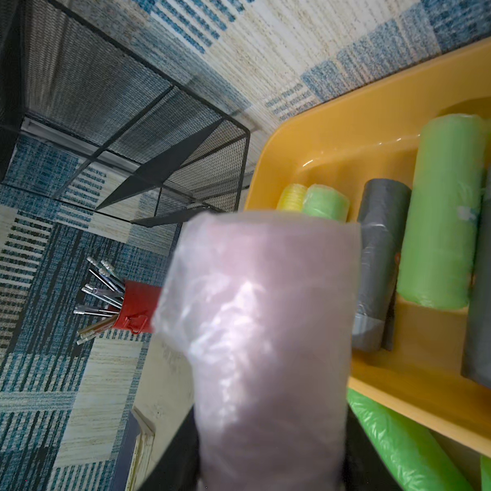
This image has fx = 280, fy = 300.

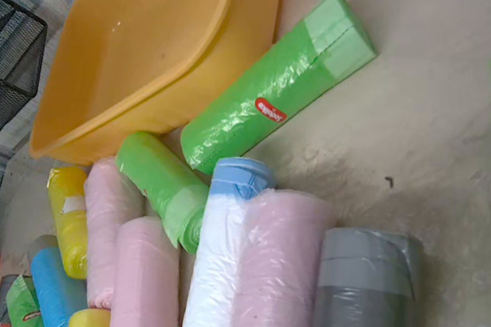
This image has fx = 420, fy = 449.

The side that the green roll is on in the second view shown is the right.
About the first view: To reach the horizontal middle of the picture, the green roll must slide left.
